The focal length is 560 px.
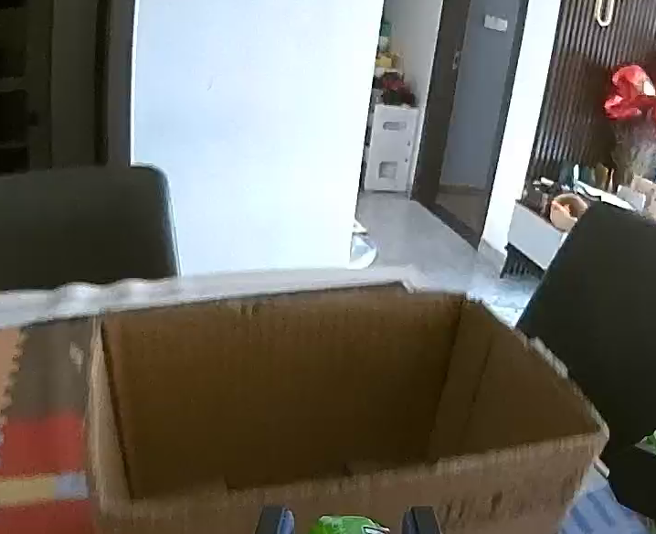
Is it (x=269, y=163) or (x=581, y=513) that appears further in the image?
(x=269, y=163)

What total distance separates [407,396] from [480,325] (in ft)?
0.240

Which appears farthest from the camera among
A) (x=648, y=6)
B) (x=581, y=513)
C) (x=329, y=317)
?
(x=648, y=6)

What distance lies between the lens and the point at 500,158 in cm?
274.0

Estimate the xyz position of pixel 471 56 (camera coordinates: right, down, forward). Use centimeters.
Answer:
(90.0, -139.8, 339.5)

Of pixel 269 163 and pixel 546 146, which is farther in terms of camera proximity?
pixel 546 146

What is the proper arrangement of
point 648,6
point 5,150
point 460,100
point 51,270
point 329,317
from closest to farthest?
point 329,317 < point 51,270 < point 648,6 < point 5,150 < point 460,100

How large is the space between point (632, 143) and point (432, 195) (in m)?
1.538

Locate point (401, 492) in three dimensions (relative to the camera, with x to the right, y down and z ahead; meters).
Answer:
(0.028, 0.085, 0.200)

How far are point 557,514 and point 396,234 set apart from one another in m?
2.855

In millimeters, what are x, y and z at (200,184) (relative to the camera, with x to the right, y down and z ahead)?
(-320, -216, 1393)

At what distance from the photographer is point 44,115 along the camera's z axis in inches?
56.26

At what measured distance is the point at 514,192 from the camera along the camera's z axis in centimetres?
262.1

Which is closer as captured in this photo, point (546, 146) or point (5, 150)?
point (546, 146)

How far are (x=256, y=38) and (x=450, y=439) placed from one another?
3.821ft

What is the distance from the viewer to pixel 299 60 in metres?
1.338

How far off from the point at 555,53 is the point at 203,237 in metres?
1.822

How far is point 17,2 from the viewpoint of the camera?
2.719 meters

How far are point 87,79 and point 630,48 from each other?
2.366 m

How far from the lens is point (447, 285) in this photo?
2.528 m

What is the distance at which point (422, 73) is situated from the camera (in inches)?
139.83

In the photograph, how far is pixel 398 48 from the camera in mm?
3842

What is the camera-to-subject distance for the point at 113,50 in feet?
3.899
